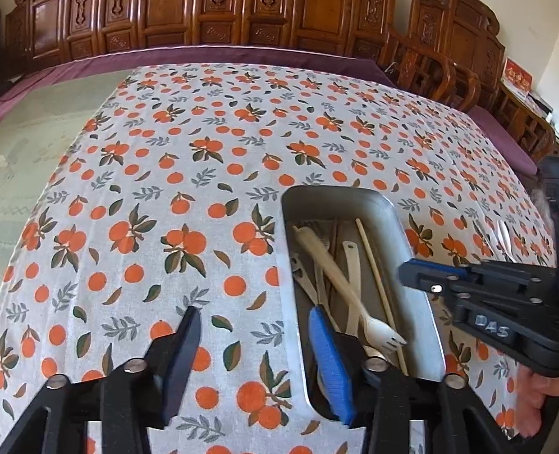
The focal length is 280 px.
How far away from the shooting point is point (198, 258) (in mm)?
267

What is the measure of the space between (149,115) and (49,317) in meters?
0.36

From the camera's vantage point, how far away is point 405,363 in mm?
225

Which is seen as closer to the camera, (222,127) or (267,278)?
(267,278)

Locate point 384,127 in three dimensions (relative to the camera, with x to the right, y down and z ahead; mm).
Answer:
(210, -198, 497)

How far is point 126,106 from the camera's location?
1.426 feet

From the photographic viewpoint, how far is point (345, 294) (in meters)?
0.25

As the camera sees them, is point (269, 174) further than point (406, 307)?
Yes

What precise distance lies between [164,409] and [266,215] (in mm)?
259

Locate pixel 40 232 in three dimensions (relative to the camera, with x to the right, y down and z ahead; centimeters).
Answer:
(-29.5, 0.2, 24.9)

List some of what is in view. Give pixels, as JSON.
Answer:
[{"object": "tray", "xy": [286, 247]}]

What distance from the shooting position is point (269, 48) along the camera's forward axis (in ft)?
3.43

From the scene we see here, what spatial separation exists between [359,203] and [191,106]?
342 mm

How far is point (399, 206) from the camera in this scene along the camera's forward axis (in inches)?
14.14

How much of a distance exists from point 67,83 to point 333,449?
35.76 inches

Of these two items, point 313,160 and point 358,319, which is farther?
point 313,160

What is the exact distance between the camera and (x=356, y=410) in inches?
2.56

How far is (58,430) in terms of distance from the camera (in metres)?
0.04
